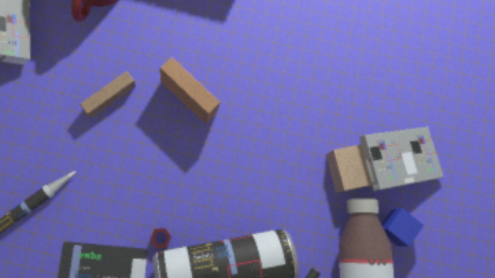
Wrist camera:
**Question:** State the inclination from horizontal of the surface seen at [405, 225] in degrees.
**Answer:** 0°

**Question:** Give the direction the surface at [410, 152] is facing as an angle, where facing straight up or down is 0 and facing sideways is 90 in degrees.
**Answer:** 21°

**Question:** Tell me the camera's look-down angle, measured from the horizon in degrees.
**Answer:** 76°

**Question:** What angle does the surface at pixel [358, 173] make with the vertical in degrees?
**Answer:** 90°

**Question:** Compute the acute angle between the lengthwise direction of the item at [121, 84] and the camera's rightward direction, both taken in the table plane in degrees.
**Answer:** 39°

